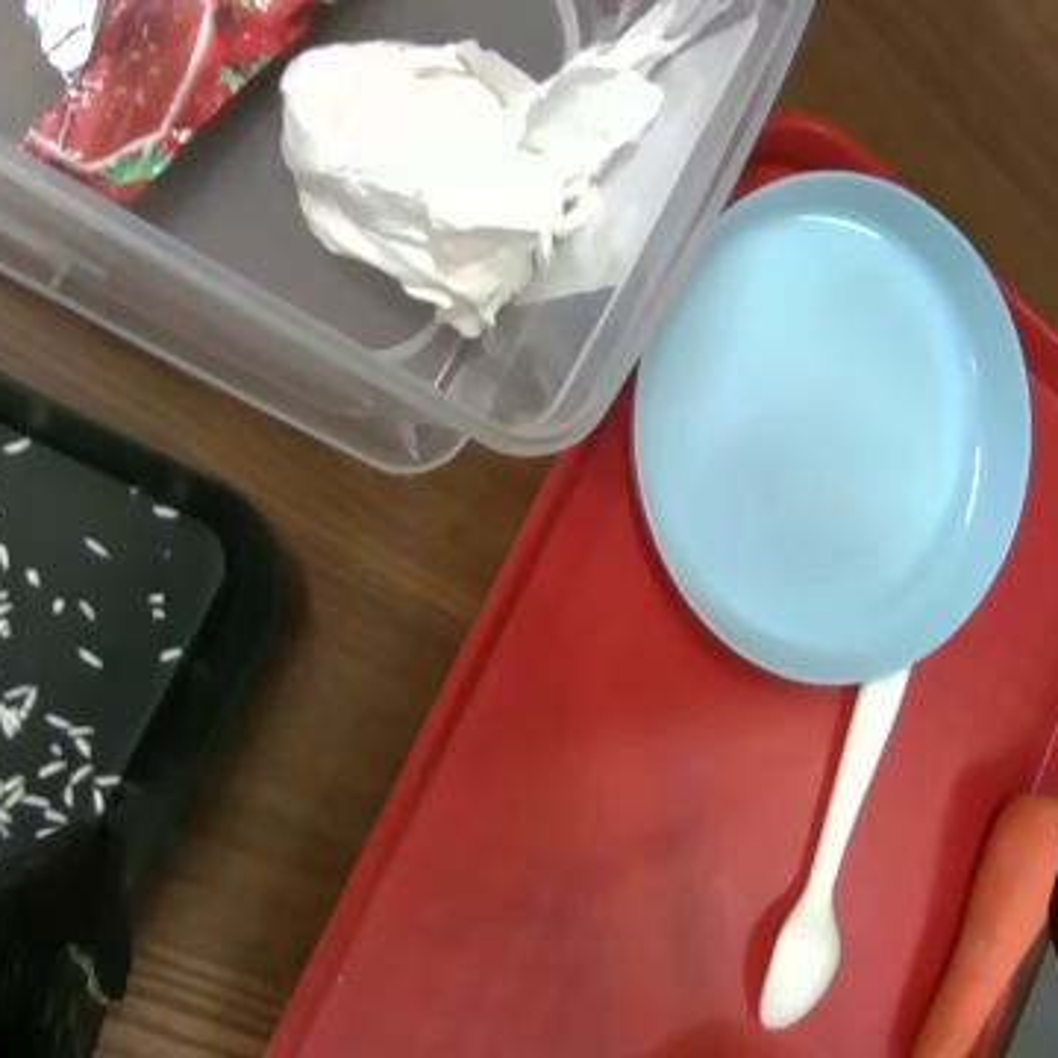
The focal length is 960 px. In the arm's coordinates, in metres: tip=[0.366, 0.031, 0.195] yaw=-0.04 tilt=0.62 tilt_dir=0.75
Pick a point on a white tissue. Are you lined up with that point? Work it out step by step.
White tissue: pixel (451, 157)
Going straight down, the gripper lands at: (280, 626)
Offset right in the picture ≈ 0.035 m
Offset up in the picture ≈ 0.126 m
Picture right, in the arm's axes = (cos(yaw), sin(yaw)) = (cos(-0.04), sin(-0.04)) = (0.999, -0.040)
Picture up, in the arm's axes = (-sin(yaw), cos(yaw)) = (0.040, 0.999)
Move = offset right × picture right + offset up × picture up = 0.035 × (0.999, -0.040) + 0.126 × (0.040, 0.999) = (0.040, 0.124) m
Goal = tip + move = (0.366, 0.031) + (0.040, 0.124) = (0.406, 0.155) m
Distance to move = √(0.040² + 0.124²) = 0.130 m
Lined up (within 0.02 m)? 0.130 ≥ 0.02, so no
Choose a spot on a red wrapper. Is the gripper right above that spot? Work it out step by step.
Red wrapper: pixel (180, 48)
Going straight down, the gripper lands at: (280, 626)
Offset right in the picture ≈ -0.028 m
Offset up in the picture ≈ 0.154 m
Picture right, in the arm's axes = (cos(yaw), sin(yaw)) = (cos(-0.04), sin(-0.04)) = (0.999, -0.040)
Picture up, in the arm's axes = (-sin(yaw), cos(yaw)) = (0.040, 0.999)
Move = offset right × picture right + offset up × picture up = -0.028 × (0.999, -0.040) + 0.154 × (0.040, 0.999) = (-0.022, 0.155) m
Goal = tip + move = (0.366, 0.031) + (-0.022, 0.155) = (0.344, 0.186) m
Distance to move = √((-0.022)² + 0.155²) = 0.157 m
Lined up (within 0.02 m)? 0.157 ≥ 0.02, so no
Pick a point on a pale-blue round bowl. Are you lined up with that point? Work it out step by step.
Pale-blue round bowl: pixel (836, 427)
Going straight down, the gripper lands at: (280, 626)
Offset right in the picture ≈ 0.204 m
Offset up in the picture ≈ 0.066 m
Picture right, in the arm's axes = (cos(yaw), sin(yaw)) = (cos(-0.04), sin(-0.04)) = (0.999, -0.040)
Picture up, in the arm's axes = (-sin(yaw), cos(yaw)) = (0.040, 0.999)
Move = offset right × picture right + offset up × picture up = 0.204 × (0.999, -0.040) + 0.066 × (0.040, 0.999) = (0.206, 0.058) m
Goal = tip + move = (0.366, 0.031) + (0.206, 0.058) = (0.572, 0.089) m
Distance to move = √(0.206² + 0.058²) = 0.214 m
Lined up (within 0.02 m)? 0.214 ≥ 0.02, so no
